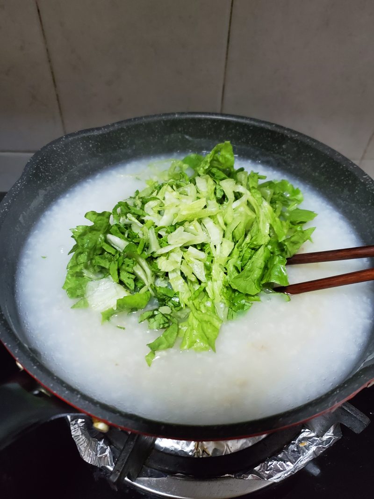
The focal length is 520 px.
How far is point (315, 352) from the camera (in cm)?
39.1
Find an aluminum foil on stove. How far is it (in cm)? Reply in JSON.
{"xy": [213, 448], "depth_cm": 40.2}
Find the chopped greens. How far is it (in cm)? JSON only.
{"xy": [188, 249], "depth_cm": 40.8}
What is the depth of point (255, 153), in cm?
50.9
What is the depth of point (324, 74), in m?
0.50
